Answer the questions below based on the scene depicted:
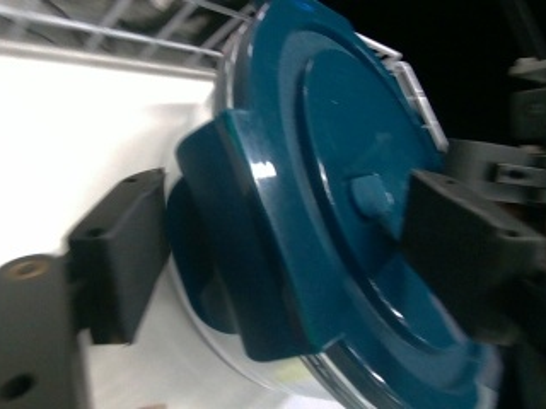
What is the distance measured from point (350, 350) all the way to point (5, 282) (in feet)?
0.226

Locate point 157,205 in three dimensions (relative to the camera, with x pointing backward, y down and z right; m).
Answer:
(-0.095, 0.000, -0.030)

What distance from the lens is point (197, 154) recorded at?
77 mm

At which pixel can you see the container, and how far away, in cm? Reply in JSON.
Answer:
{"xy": [326, 196], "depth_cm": 8.9}

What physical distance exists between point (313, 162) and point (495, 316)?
2.00 inches

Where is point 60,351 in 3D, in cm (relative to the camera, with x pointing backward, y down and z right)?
(-5.1, 2.1, -3.0)

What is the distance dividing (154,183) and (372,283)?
60 mm

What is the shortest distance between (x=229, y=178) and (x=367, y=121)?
72 millimetres

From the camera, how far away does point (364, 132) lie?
121 mm

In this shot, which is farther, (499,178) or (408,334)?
(499,178)

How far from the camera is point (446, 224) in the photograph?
0.289ft

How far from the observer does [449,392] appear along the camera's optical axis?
105mm

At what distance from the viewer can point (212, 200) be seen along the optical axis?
0.254 ft

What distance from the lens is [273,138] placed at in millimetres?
81

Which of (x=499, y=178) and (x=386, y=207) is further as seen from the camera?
(x=499, y=178)

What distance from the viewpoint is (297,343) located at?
0.075m

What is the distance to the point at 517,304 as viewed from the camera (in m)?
0.074

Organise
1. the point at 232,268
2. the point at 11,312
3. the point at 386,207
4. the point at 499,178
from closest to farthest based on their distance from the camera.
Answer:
the point at 11,312
the point at 232,268
the point at 386,207
the point at 499,178
